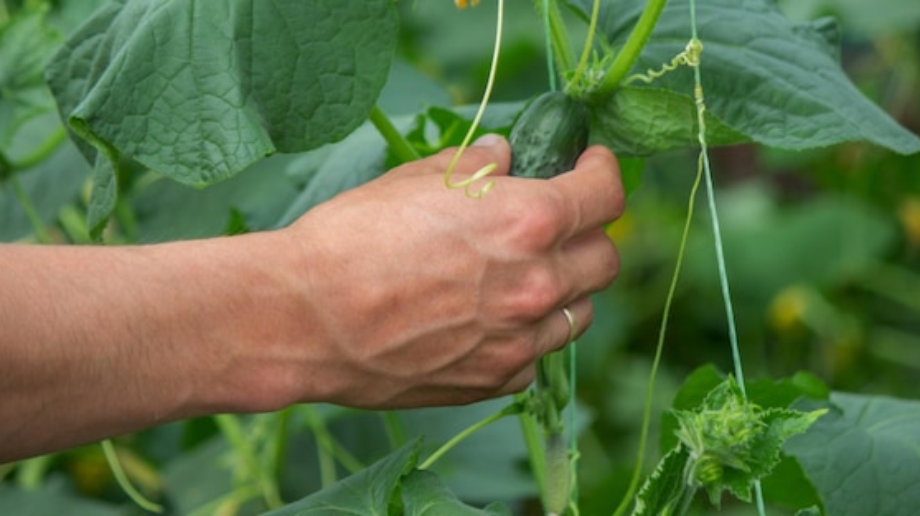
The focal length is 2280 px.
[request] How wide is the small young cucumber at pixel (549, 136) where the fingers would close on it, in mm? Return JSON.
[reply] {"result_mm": 33}
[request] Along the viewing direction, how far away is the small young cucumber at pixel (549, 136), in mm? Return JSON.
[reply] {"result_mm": 814}
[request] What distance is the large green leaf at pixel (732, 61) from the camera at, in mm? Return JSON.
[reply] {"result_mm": 884}
